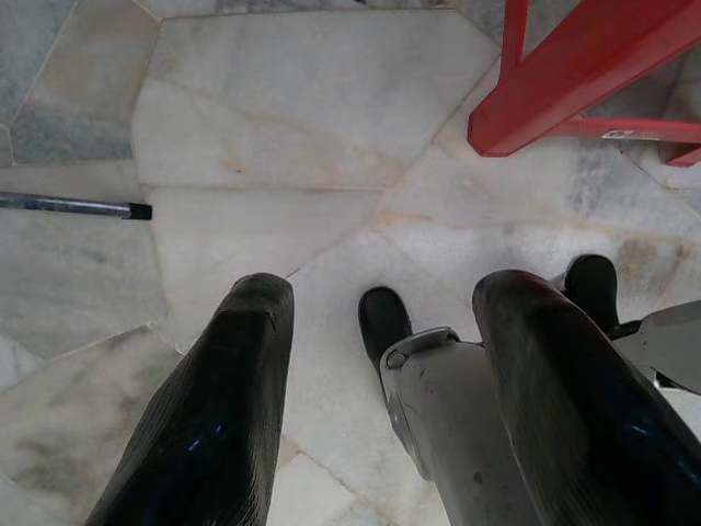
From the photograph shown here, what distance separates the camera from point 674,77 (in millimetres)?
639

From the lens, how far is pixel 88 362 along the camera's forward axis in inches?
25.04

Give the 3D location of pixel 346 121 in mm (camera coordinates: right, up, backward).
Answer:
(-13, 199, -636)

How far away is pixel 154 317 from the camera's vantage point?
2.085 feet

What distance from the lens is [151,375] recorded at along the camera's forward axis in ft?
2.10

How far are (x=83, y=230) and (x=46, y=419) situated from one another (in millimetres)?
277

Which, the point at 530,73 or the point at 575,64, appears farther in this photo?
the point at 530,73

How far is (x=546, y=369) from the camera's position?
70 millimetres

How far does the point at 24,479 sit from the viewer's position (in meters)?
0.64

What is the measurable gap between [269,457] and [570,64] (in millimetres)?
433

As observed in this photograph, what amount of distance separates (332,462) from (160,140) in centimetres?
52.2

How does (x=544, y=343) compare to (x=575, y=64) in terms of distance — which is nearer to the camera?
(x=544, y=343)

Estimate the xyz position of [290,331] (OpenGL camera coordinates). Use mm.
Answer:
(-15, -16, -101)

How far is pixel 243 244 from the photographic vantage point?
2.091ft

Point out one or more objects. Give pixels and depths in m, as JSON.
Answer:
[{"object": "metal rod", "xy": [66, 204], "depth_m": 0.616}]

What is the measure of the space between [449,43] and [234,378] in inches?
26.49

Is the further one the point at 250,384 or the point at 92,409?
the point at 92,409

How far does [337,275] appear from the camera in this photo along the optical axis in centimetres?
64.3
